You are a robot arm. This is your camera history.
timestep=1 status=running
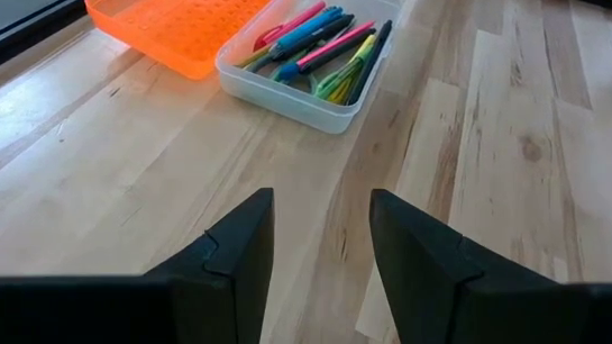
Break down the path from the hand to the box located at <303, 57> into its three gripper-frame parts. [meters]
Looks like 0.002 m left, 0.014 m up and 0.265 m forward.
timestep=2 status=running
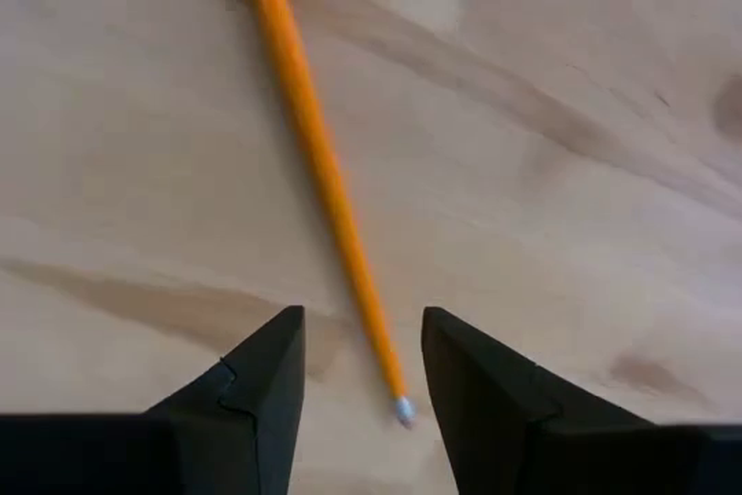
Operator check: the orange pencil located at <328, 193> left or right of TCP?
Left, no doubt.
